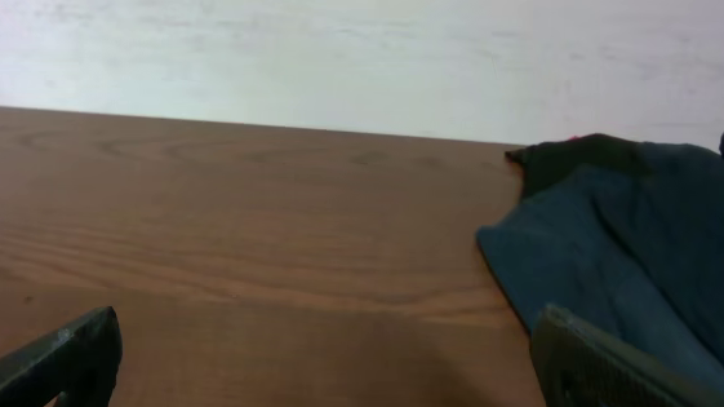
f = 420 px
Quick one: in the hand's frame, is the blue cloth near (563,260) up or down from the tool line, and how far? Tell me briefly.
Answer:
It's 13.5 centimeters down.
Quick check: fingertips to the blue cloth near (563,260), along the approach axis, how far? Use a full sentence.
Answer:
The approach-axis offset between the TCP and the blue cloth near (563,260) is 22.9 centimeters.
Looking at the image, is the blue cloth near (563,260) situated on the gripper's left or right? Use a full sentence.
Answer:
In this image, the blue cloth near (563,260) sits on the gripper's right.
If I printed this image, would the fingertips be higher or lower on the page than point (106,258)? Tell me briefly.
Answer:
In the image, the fingertips appear lower than point (106,258).
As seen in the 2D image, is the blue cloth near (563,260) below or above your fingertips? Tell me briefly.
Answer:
In the 2D image, the blue cloth near (563,260) is above the fingertips.
